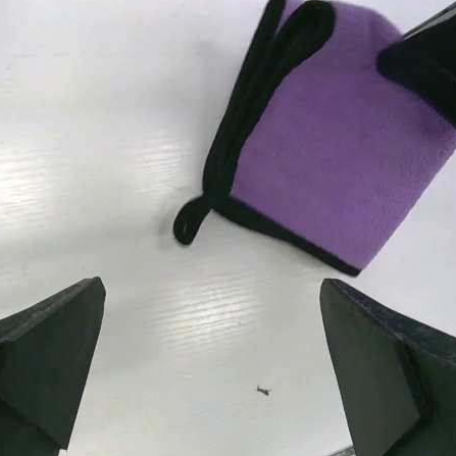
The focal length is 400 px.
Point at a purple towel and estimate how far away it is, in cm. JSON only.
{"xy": [324, 153], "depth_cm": 25.7}
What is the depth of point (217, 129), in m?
0.268
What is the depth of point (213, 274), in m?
0.272
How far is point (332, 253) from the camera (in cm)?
28.9
